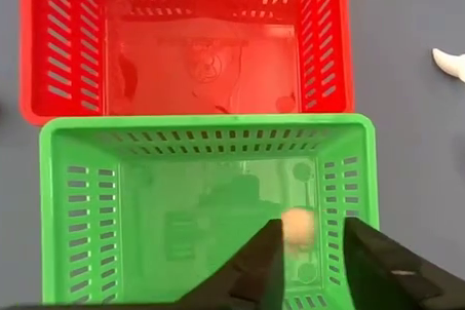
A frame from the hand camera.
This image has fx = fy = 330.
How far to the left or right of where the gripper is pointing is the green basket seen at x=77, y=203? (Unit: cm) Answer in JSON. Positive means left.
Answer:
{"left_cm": 10.7}
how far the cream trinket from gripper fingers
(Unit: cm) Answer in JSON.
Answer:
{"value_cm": 10.3}
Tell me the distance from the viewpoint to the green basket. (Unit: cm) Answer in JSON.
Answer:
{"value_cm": 15.8}
